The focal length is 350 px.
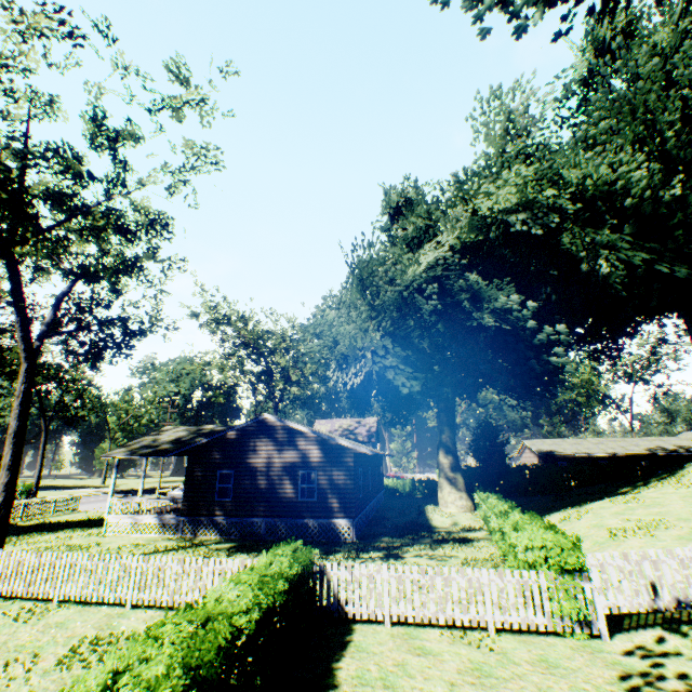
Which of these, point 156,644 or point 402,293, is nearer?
point 156,644

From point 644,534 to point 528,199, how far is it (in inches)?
606

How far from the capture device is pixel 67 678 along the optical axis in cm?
688

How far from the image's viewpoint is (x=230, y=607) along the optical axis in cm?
586

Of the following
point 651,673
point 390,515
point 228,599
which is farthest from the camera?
point 390,515

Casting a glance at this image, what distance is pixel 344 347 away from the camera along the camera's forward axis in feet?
83.2

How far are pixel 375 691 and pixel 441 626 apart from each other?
10.5ft

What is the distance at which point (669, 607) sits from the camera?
26.1 feet

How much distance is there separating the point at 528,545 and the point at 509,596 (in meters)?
1.29

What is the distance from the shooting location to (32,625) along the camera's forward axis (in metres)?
9.15

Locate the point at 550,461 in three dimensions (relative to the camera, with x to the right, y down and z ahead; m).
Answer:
(28.18, 15.84, 47.59)

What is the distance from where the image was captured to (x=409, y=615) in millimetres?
8797

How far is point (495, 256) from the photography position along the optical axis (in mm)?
19625

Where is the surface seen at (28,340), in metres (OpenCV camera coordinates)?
(-13.89, -0.26, 15.14)

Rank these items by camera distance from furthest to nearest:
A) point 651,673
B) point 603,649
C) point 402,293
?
point 402,293 → point 603,649 → point 651,673

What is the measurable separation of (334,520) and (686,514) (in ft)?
50.9

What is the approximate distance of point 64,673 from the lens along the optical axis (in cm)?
706

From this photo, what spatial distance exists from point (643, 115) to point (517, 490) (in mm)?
36462

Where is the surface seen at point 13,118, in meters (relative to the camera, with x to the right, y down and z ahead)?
(-13.49, -9.24, 14.04)

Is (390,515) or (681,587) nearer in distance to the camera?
(681,587)

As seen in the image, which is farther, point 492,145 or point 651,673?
point 492,145

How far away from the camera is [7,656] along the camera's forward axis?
25.2 ft

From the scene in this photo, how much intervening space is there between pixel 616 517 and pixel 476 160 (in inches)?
845
